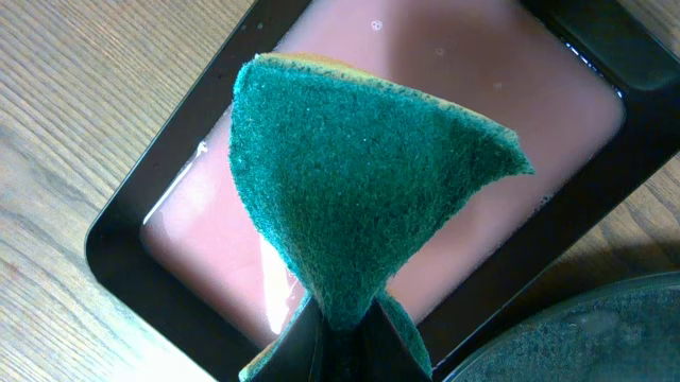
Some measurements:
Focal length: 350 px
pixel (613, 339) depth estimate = 21 cm
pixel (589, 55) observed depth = 18 cm
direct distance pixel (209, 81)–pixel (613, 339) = 28 cm
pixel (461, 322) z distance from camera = 19 cm
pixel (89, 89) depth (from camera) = 22 cm
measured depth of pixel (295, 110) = 8 cm
